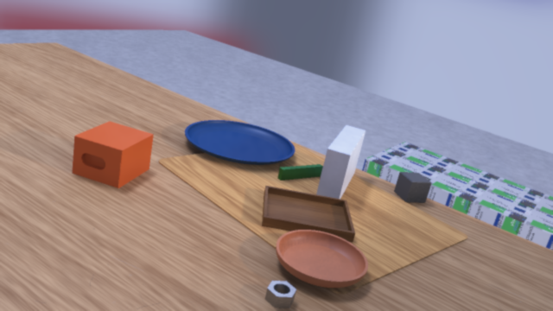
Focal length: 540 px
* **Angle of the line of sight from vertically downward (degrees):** 70
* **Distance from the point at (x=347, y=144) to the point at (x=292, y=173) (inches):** 3.7
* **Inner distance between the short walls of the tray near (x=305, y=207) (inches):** 4.2
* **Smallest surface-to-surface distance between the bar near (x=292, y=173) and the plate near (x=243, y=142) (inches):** 1.0
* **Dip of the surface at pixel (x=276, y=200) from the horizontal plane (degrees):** 0
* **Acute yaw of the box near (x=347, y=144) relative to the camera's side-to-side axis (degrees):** 72
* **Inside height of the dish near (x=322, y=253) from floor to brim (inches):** 0.5
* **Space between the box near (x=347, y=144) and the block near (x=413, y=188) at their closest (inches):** 2.7
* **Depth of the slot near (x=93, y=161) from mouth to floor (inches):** 0.3
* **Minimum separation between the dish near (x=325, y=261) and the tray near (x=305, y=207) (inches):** 0.8
